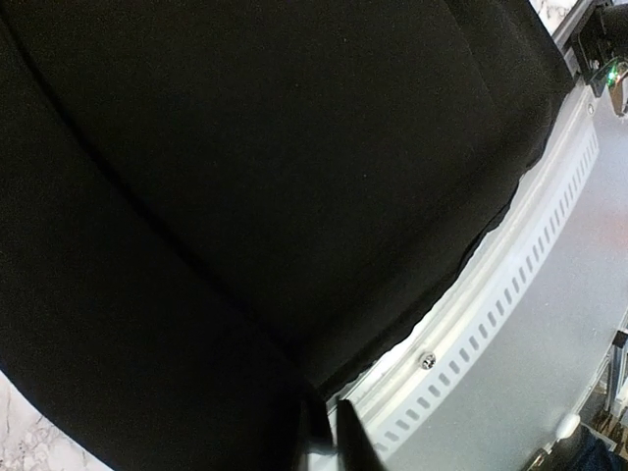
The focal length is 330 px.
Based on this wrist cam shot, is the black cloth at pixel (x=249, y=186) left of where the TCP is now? yes
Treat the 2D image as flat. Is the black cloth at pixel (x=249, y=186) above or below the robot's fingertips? The black cloth at pixel (x=249, y=186) appears above the robot's fingertips in the 2D image.
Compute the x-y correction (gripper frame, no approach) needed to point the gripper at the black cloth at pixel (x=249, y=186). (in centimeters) Move 2.7 cm to the left and 5.6 cm up.
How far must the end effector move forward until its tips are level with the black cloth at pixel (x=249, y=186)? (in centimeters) 5.5 cm in the pointing direction.
